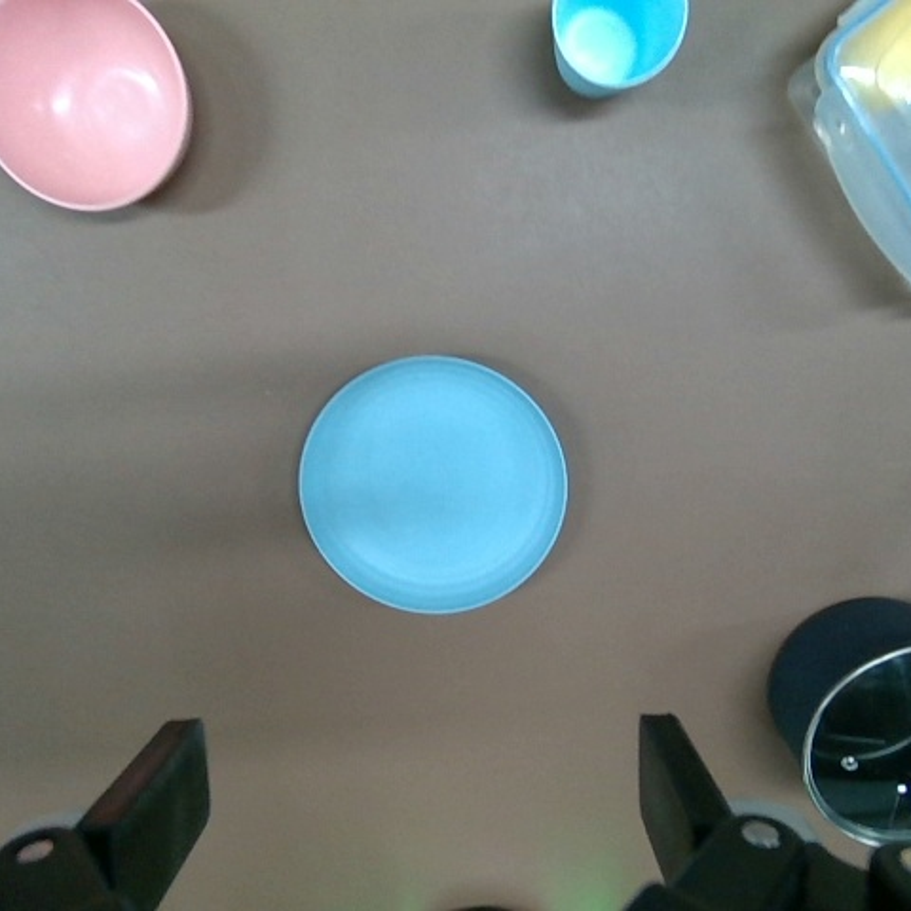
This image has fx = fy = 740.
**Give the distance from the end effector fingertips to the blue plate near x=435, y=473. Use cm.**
40.6 centimeters

